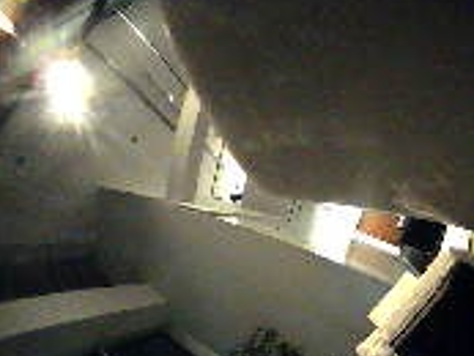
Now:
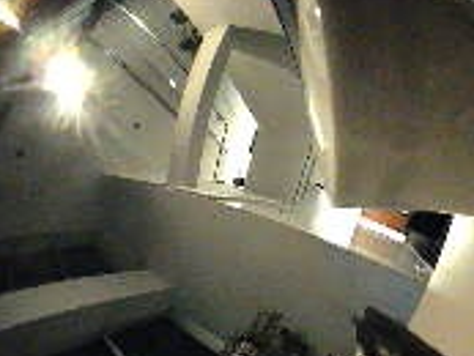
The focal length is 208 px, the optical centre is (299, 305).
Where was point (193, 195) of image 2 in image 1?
[191, 210]
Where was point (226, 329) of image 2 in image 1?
[223, 345]
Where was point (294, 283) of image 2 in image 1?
[291, 298]
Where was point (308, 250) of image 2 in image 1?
[305, 266]
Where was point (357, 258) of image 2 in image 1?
[353, 274]
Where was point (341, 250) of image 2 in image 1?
[337, 266]
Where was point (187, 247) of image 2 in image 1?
[185, 262]
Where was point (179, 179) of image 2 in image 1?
[177, 193]
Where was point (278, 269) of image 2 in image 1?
[275, 285]
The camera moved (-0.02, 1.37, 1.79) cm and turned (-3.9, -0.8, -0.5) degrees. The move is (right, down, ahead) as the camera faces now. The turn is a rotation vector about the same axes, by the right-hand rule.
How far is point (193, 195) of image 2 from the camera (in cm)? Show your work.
Same point in image 1: (191, 210)
Lens distortion: too large to triangulate
Depth ≈ 231.2 cm
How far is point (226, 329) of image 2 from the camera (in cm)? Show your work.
Same point in image 1: (223, 345)
Lens distortion: small
Without the rotation = (223, 345) rotated by (3.9, 0.8, 0.5) degrees = (227, 330)
Shift in x = 227 - 226 = 1 px, too small to triangulate
Depth ≈ 265.5 cm
